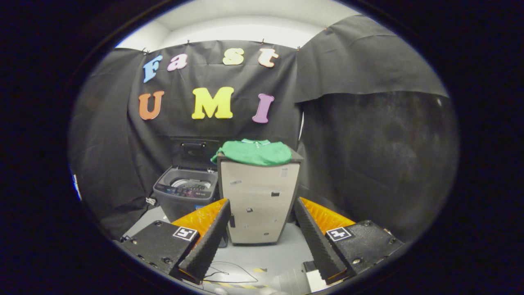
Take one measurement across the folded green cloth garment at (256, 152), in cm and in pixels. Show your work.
Actual span: about 34.5 cm
Edges: (217, 150), (291, 154)
Apparent span = sqrt((291 - 217)^2 + (154 - 150)^2) = 74 px
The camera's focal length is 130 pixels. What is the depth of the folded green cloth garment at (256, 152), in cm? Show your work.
Distance = focal length * actual span / apparent span = 130 * 34.5 / 74 = 60.6 cm
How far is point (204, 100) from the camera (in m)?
0.959
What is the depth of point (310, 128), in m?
1.024
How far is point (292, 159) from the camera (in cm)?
57.1
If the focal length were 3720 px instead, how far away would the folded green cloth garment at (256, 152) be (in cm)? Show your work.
Distance = focal length * actual span / apparent span = 3720 * 34.5 / 74 = 1734.3 cm
